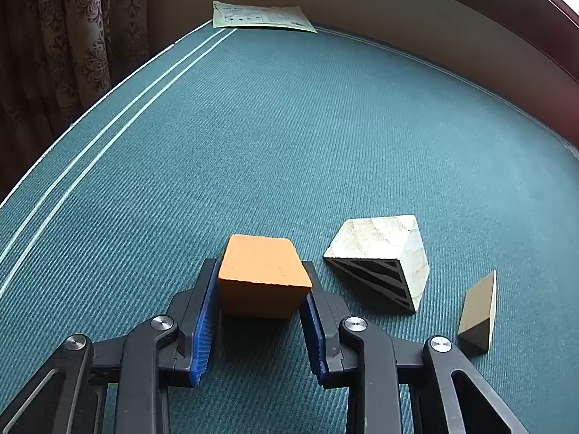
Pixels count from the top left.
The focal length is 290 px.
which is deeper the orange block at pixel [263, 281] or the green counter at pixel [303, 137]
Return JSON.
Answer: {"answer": "green counter"}
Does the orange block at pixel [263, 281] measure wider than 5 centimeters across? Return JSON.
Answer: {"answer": false}
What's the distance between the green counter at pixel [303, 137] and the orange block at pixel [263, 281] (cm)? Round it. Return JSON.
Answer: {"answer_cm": 13}
